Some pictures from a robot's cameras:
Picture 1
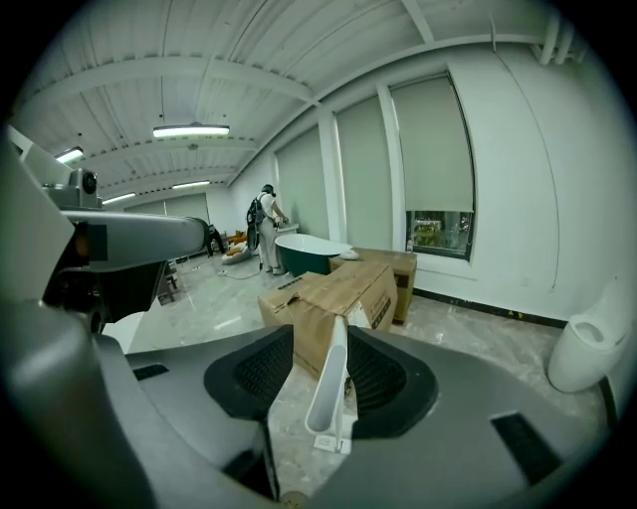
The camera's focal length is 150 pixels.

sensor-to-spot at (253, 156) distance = 317 cm.
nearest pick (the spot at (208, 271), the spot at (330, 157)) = The spot at (330, 157).
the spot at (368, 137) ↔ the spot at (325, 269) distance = 172 cm.
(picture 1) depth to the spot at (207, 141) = 210 cm.
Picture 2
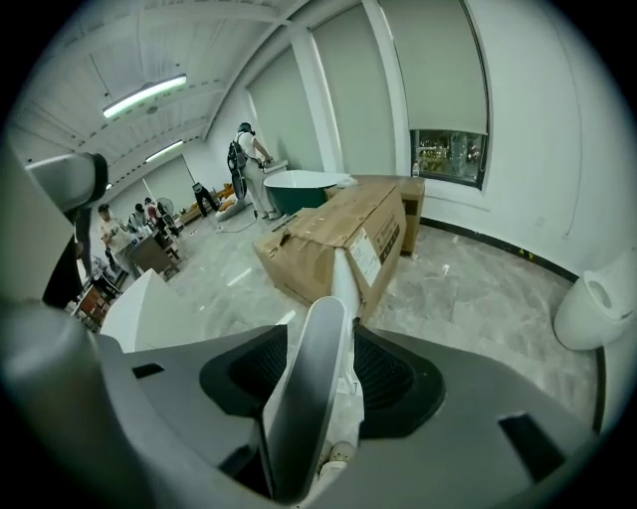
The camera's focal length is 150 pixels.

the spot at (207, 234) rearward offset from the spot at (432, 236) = 157 cm.
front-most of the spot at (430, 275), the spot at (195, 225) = The spot at (430, 275).
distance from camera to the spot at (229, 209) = 313 cm.
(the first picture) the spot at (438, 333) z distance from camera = 98 cm.
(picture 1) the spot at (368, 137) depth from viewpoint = 155 cm.
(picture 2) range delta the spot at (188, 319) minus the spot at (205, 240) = -146 cm.
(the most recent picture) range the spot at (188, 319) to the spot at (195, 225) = 409 cm.
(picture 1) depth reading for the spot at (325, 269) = 167 cm.
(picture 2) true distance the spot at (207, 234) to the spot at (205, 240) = 34 cm.
